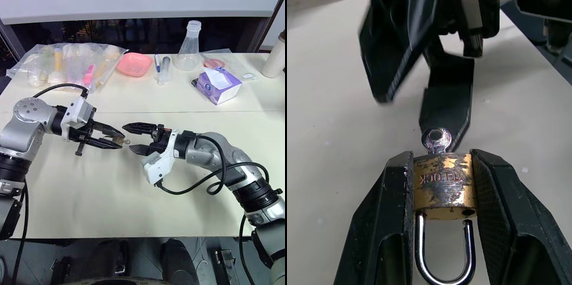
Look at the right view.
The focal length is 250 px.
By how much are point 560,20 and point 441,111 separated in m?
0.079

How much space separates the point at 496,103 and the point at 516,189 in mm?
218

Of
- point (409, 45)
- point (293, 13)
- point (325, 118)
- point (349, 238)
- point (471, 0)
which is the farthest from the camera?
point (293, 13)

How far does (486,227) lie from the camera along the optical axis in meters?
0.078

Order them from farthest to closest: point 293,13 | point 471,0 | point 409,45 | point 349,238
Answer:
point 293,13 → point 471,0 → point 409,45 → point 349,238

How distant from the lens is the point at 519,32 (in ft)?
1.188

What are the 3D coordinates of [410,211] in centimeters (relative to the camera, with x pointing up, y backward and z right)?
(-2.0, -7.2, -0.5)

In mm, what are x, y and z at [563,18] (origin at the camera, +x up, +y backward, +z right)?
(65, -132, 70)

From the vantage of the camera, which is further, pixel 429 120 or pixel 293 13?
pixel 293 13

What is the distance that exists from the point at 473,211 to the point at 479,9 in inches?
3.67

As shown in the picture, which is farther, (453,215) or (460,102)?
(460,102)

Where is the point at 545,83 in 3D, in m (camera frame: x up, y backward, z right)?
(0.067, -0.290, 0.132)

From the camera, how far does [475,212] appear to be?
0.091 meters

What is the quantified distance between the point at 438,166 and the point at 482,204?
0.067ft

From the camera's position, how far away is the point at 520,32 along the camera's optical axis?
0.362 m

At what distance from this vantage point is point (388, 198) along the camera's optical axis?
0.218 feet

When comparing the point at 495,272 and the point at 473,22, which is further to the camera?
the point at 473,22

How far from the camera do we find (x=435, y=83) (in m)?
0.147

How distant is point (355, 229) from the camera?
0.204ft

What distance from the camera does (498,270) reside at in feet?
0.223

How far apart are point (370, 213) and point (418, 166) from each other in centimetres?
3.3

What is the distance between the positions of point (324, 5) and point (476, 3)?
520 millimetres

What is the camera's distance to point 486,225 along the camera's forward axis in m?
0.079
